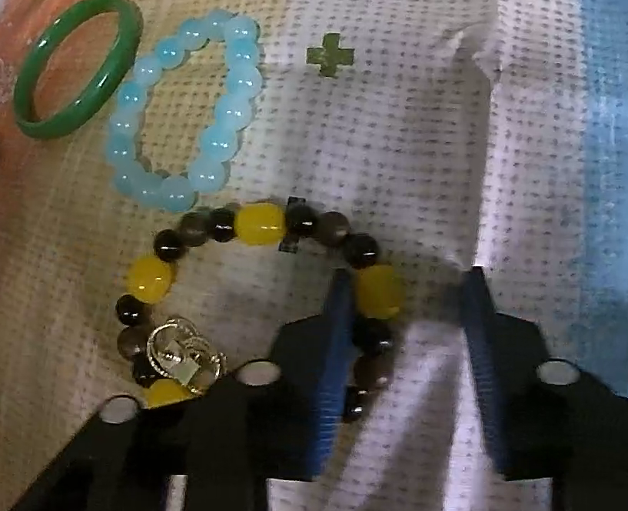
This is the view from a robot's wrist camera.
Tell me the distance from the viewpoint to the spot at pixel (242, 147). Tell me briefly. The camera is 143 mm from the spot at pixel (242, 147).
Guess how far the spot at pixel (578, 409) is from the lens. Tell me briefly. Roughly 66 mm.
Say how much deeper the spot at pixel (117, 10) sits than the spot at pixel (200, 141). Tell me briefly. 34 mm, approximately.
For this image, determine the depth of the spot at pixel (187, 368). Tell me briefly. The camera is 130 mm from the spot at pixel (187, 368).
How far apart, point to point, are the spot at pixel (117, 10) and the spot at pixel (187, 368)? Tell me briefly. Estimated: 157 mm.
